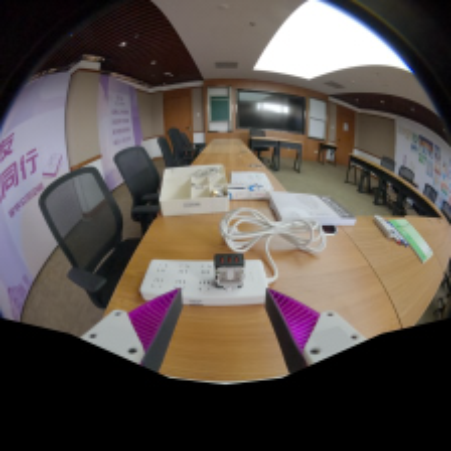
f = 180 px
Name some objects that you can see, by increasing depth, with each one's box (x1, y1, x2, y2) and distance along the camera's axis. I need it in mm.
1. white power strip: [141, 260, 268, 306]; 291 mm
2. coiled white cable: [219, 207, 326, 284]; 431 mm
3. white open box: [159, 165, 230, 215]; 602 mm
4. white flat box: [228, 171, 274, 199]; 690 mm
5. black mesh office chair: [115, 147, 161, 234]; 1197 mm
6. black mesh office chair: [157, 137, 179, 167]; 1760 mm
7. black mesh office chair: [167, 127, 195, 165]; 2421 mm
8. black mesh office chair: [250, 129, 272, 163]; 4152 mm
9. large black display screen: [238, 91, 306, 135]; 4522 mm

